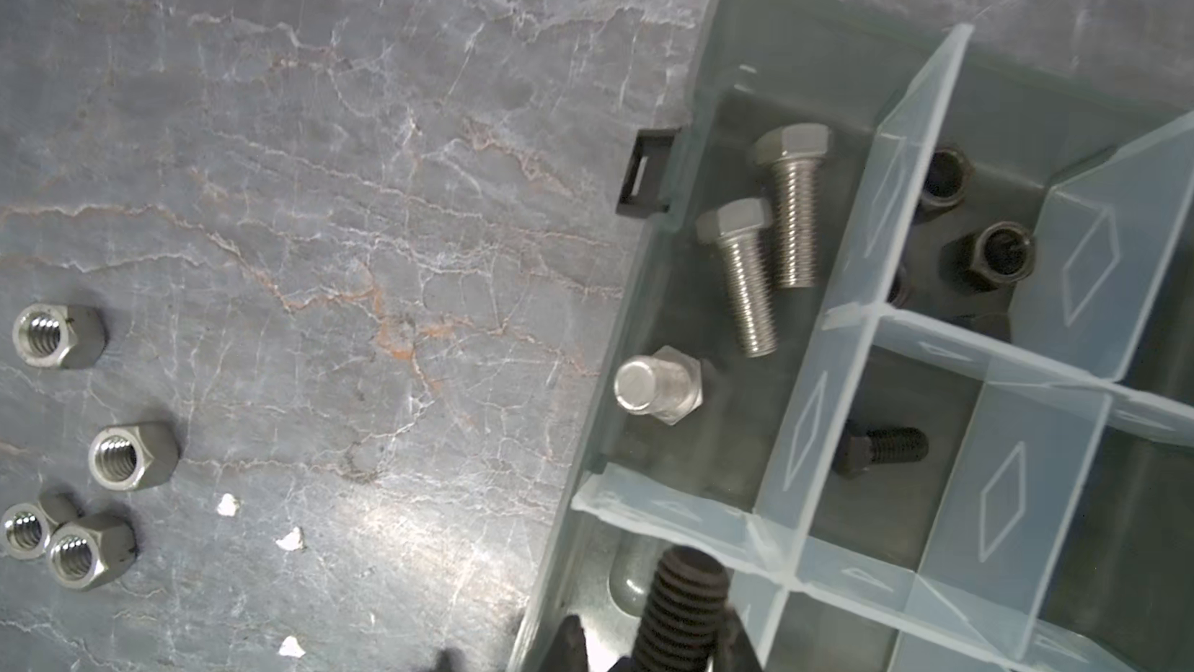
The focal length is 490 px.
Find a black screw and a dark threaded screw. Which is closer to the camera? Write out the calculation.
Black screw: pixel (887, 444), depth ≈ 16.8 cm
Dark threaded screw: pixel (675, 637), depth ≈ 8.3 cm
Compare the depths: 8.3 < 16.8
Closer to the camera: dark threaded screw
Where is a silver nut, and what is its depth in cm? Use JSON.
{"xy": [133, 457], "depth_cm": 19.9}
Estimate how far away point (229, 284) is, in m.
0.197
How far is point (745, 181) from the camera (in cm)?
18.0
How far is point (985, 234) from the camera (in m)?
0.165
